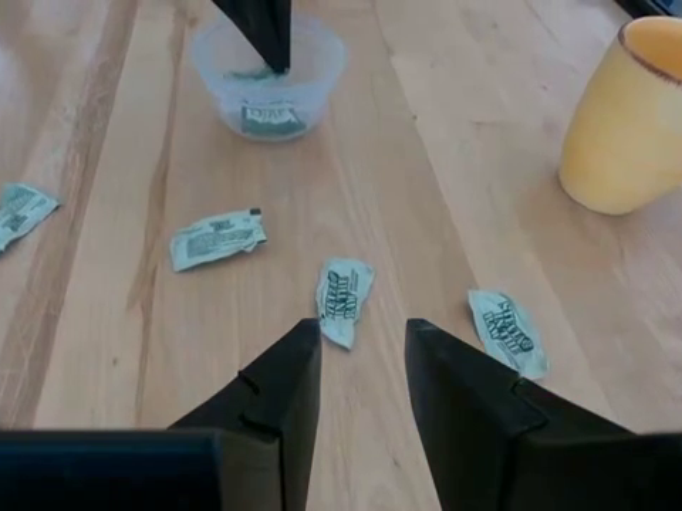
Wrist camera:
**Question:** Is the small packet seen at (x=347, y=276) or the pale green packet seen at (x=27, y=205) located closer to the gripper's fingertips?
**Answer:** small packet

**Question:** farther from the fingertips — the green-white paper packet seen at (x=505, y=327) or the orange cup?
**Answer:** orange cup

